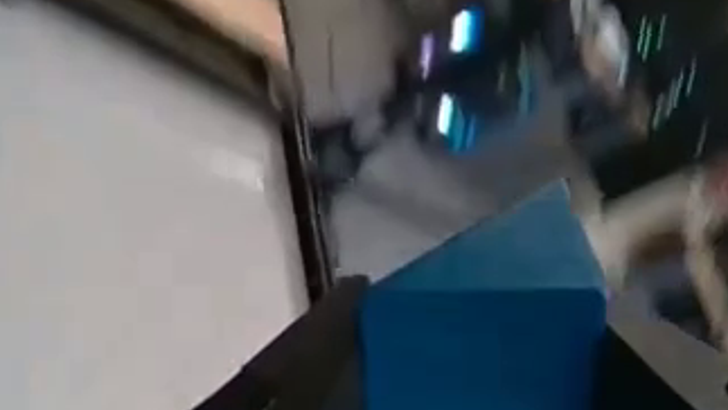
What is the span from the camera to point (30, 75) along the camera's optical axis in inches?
18.58

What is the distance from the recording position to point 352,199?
251.6cm

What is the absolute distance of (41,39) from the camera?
49.5cm

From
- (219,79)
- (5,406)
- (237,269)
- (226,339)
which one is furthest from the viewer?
(219,79)

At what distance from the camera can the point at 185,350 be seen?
1.578 ft

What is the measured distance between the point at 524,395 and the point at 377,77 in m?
3.20

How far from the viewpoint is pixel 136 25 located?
560mm

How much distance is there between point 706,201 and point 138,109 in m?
3.41

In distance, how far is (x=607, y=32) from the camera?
3599 millimetres

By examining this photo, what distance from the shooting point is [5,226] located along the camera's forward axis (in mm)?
411

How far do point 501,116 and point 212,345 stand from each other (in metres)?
3.26

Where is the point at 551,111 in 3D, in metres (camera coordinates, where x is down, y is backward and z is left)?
(-0.488, -3.755, -0.975)

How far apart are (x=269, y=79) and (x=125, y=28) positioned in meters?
0.17

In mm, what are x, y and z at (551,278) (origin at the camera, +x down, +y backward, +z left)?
(9, -87, -22)

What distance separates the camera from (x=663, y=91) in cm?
349.2

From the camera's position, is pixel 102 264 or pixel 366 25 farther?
pixel 366 25

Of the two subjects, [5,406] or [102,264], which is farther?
[102,264]

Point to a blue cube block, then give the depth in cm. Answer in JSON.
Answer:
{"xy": [481, 354], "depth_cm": 8.7}
